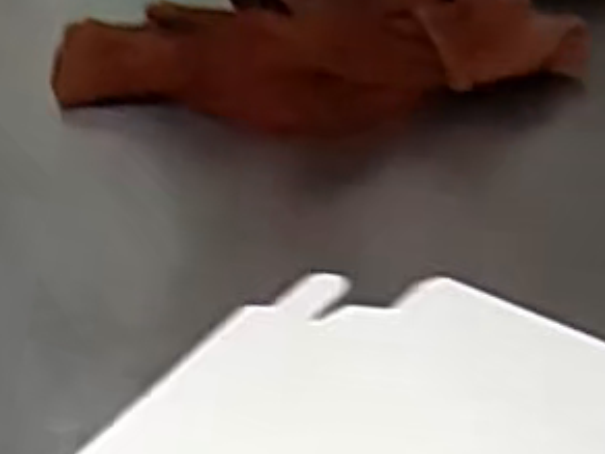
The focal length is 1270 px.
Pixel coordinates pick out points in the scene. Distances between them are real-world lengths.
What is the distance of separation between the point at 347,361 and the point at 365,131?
0.15 m

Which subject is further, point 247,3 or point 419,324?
point 247,3

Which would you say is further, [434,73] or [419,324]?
[434,73]

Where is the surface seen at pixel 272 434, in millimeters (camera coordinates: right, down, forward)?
(-10, 72, 447)

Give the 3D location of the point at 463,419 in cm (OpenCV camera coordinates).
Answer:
(5.7, 6.8, 45.1)

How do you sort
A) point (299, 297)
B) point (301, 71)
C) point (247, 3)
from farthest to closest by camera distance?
point (247, 3) → point (301, 71) → point (299, 297)

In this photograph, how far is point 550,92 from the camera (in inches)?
23.76

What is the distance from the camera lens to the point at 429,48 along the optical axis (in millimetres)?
575

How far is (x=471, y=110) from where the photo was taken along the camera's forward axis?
59.6 cm

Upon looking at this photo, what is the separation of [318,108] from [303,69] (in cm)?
2.0

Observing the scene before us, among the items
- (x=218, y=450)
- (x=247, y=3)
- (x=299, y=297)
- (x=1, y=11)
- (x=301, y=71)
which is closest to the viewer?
(x=218, y=450)

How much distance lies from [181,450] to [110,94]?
9.27 inches

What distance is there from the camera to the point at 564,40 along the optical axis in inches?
23.11

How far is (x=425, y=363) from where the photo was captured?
1.526ft

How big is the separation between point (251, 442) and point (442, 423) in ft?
0.22

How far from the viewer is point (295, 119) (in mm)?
577

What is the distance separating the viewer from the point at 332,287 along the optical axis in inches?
19.42

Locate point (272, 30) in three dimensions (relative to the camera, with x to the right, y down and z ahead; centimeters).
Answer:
(-1.4, -9.0, 57.6)

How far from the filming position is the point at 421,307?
1.575ft

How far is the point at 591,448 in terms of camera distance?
435 millimetres

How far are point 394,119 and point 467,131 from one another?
4.2 centimetres

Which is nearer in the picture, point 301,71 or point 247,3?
point 301,71

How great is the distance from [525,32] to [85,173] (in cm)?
22.4
